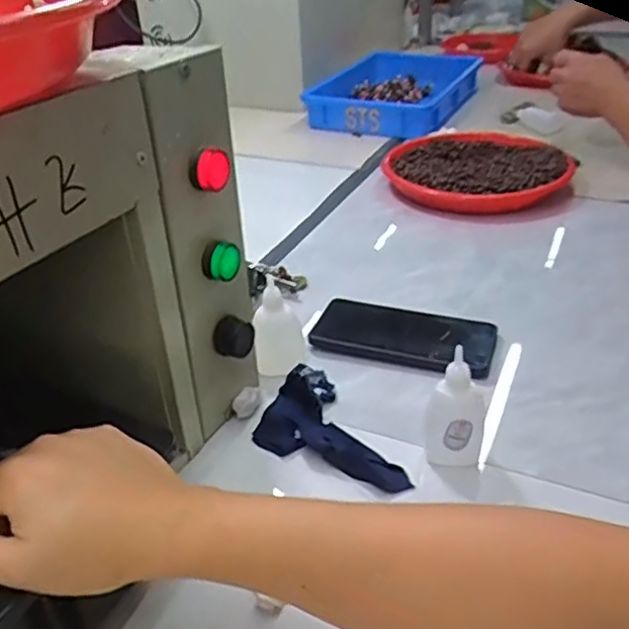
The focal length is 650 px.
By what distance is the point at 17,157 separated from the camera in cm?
30.4

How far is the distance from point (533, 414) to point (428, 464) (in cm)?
10.6

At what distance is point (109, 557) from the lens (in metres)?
0.281

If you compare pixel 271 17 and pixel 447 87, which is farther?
pixel 447 87

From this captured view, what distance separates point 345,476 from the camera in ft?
1.542

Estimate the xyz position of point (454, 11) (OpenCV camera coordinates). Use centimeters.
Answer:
(46.8, -101.3, 216.9)

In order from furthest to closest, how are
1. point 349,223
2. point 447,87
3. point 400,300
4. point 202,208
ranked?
1. point 447,87
2. point 349,223
3. point 400,300
4. point 202,208

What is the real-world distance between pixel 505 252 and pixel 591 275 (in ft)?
0.323

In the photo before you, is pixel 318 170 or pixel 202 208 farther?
pixel 318 170

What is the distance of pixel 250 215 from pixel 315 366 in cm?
64.5

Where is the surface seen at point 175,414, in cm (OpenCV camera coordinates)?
(-10.2, 7.3, 47.0)

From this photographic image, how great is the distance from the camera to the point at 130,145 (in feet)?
1.207

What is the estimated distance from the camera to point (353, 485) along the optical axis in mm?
466

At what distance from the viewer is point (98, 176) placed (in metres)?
0.351

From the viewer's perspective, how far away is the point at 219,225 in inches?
18.29

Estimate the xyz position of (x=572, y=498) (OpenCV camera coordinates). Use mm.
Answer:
(183, 130, 457)

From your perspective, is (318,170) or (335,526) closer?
(335,526)

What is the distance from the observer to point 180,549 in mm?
285

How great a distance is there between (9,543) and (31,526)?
1.1 cm

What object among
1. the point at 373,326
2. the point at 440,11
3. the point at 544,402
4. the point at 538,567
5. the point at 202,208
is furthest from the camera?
the point at 440,11

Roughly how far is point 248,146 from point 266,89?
161 millimetres

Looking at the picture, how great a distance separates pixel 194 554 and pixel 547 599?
153 mm

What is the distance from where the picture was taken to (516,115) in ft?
4.008
